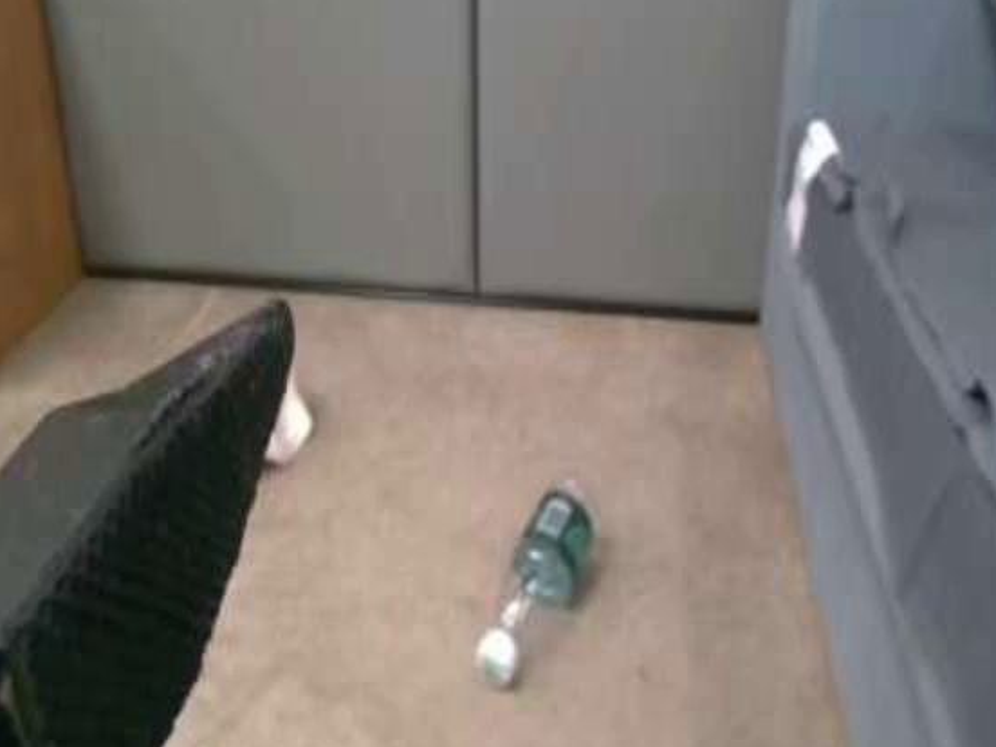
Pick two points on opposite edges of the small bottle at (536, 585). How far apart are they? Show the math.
Physical size: about 5.9 cm
Edge pixels: (512, 576), (574, 600)
Size in the image = sqrt((574 - 512)^2 + (600 - 576)^2) = 66 px
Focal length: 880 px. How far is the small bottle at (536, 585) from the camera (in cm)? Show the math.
Depth = focal length * physical size / size in the image = 880 * 5.9 / 66 = 78.7 cm
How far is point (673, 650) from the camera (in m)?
0.752
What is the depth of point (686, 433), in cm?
101.5
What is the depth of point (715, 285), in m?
1.230
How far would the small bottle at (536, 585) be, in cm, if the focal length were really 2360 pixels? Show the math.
Depth = focal length * physical size / size in the image = 2360 * 5.9 / 66 = 211.0 cm
